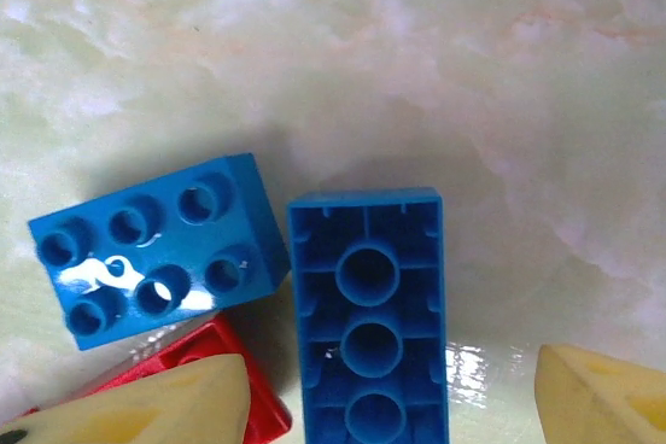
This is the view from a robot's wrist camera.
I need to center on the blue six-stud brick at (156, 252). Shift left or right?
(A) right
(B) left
(B)
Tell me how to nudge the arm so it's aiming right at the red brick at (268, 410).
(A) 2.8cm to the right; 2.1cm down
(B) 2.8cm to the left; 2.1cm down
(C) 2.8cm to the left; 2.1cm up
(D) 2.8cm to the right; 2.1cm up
(B)
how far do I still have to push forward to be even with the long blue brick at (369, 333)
1.1cm
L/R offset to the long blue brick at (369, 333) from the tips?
0.5cm to the left
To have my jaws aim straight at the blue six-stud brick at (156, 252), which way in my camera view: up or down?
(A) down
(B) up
(B)
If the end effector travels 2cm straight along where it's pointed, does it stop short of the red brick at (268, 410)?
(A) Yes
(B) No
(B)
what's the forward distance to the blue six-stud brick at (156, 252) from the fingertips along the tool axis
1.8cm
